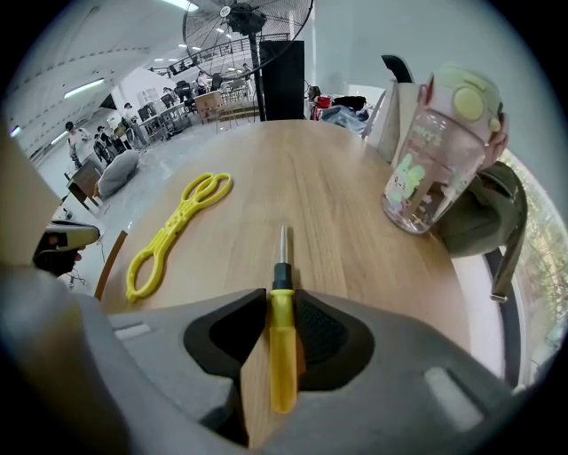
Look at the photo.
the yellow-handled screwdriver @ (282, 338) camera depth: 9.1 centimetres
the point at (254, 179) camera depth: 21.0 centimetres
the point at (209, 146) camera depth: 34.7 centimetres
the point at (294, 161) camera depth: 24.0 centimetres
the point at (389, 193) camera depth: 13.6 centimetres
